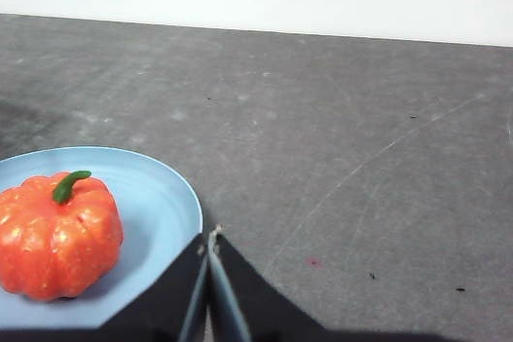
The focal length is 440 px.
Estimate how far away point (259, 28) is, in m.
0.746
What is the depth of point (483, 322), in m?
0.257
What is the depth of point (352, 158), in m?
0.404
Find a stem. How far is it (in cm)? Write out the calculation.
Pixel: (61, 192)
Edges: (54, 201), (82, 170)
Apparent span = √((82 − 54)² + (201 − 170)²) = 42 px
Actual span ≈ 2.3 cm
Distance = focal length × actual span / apparent span = 440 × 2.3 / 42 = 24.1 cm
